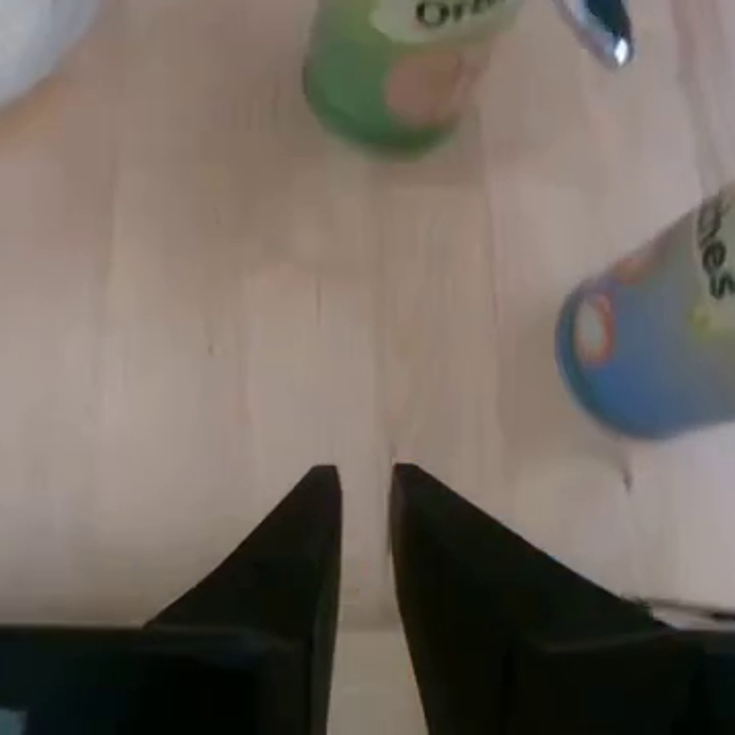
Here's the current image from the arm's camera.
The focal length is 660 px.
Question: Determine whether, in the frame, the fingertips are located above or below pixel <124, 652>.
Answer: Above.

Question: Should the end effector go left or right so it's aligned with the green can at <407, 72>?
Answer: Right.

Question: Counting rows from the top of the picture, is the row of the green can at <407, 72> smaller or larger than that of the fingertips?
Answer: Smaller.

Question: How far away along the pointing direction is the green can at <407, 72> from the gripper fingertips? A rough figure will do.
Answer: Approx. 14 cm.

